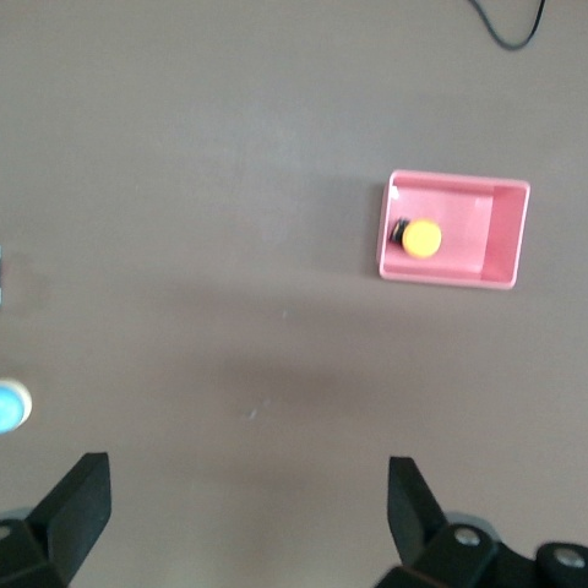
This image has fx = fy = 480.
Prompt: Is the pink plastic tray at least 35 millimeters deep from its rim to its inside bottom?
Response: yes

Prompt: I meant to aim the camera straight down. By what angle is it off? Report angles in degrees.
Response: around 9°

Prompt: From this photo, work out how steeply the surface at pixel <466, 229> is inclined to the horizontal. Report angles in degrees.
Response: around 1°

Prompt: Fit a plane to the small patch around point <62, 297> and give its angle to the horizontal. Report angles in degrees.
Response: around 0°

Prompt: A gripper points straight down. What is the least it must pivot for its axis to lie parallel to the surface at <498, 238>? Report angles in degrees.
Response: around 4°

